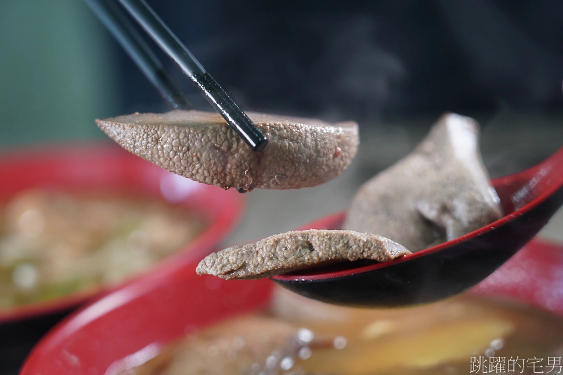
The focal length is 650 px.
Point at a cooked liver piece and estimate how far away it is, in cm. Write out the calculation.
Pixel: (229, 150)
Edges: (98, 126), (353, 157)
Size in pixels = √((353 - 98)² + (157 - 126)²) = 257 px
Actual size ≈ 5.7 cm
Distance = focal length × actual size / size in pixels = 650 × 5.7 / 257 = 14.4 cm
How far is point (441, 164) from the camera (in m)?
0.183
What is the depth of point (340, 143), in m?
0.155
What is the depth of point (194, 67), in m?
0.147
